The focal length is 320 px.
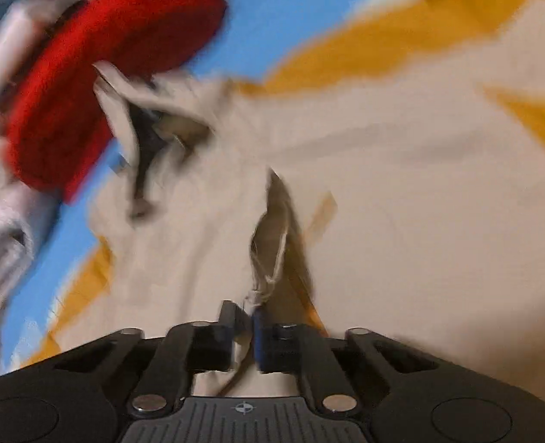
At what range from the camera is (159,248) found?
0.29 m

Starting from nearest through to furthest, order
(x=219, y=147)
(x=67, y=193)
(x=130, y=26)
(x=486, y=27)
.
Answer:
(x=486, y=27), (x=219, y=147), (x=130, y=26), (x=67, y=193)

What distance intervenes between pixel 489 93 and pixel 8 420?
0.864ft

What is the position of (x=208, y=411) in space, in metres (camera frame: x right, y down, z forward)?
(-0.012, 0.036, 0.053)

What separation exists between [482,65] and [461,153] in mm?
80

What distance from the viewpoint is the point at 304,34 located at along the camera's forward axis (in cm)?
36.3

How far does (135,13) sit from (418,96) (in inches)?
20.12

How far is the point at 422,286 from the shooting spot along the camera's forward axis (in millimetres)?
152

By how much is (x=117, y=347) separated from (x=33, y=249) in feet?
2.63

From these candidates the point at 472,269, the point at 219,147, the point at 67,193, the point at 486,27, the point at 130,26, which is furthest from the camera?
the point at 67,193

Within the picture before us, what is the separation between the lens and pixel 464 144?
16.8cm

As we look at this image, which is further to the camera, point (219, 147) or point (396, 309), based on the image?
point (219, 147)

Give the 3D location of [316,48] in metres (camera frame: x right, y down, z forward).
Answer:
(0.050, -0.184, 0.307)

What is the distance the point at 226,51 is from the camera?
0.49 m

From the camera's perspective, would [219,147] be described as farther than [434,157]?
Yes

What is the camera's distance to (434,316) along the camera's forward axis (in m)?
0.14

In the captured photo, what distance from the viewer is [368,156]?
209mm

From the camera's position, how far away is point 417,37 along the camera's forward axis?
22.7 centimetres

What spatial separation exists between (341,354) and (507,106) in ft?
0.60

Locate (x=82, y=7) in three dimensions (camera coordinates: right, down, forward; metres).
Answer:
(-0.400, -0.477, 0.499)

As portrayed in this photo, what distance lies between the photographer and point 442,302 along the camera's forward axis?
14.2cm

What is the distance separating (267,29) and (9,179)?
689mm

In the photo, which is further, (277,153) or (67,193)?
(67,193)
